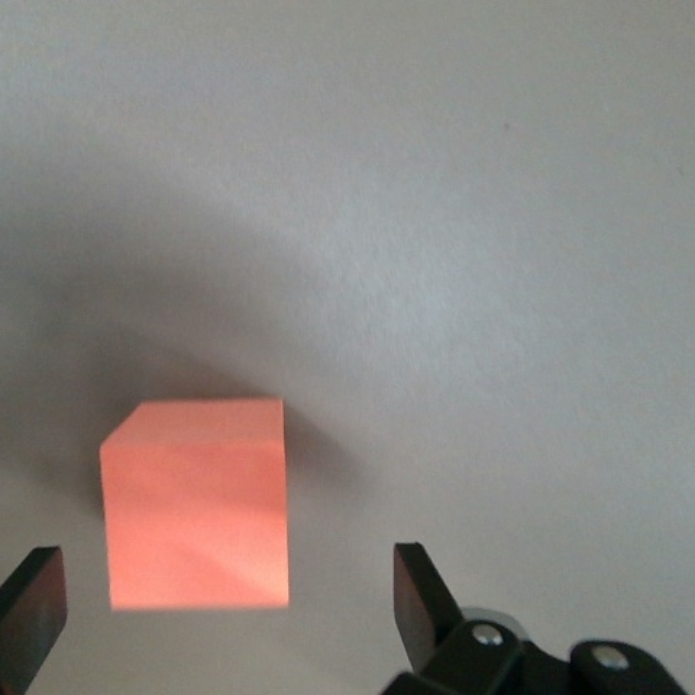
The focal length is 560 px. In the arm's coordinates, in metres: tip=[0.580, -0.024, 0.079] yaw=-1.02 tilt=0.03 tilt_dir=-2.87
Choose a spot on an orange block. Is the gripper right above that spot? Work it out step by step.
Orange block: pixel (194, 469)
Going straight down, the gripper lands at: (234, 519)
Gap right in the picture: about -0.013 m
Gap up in the picture: about 0.017 m
Picture right, in the arm's axes = (cos(yaw), sin(yaw)) = (cos(-1.02), sin(-1.02)) = (0.523, -0.852)
Picture up, in the arm's axes = (-sin(yaw), cos(yaw)) = (0.852, 0.523)
Move = gap right * picture right + gap up * picture up = -0.013 * (0.523, -0.852) + 0.017 * (0.852, 0.523) = (0.008, 0.020) m
Goal = tip + move = (0.580, -0.024) + (0.008, 0.020) = (0.588, -0.004) m
Length of the move = sqrt(0.008^2 + 0.020^2) = 0.022 m
Lined up (within 0.02 m)? 0.022 >= 0.02, so no
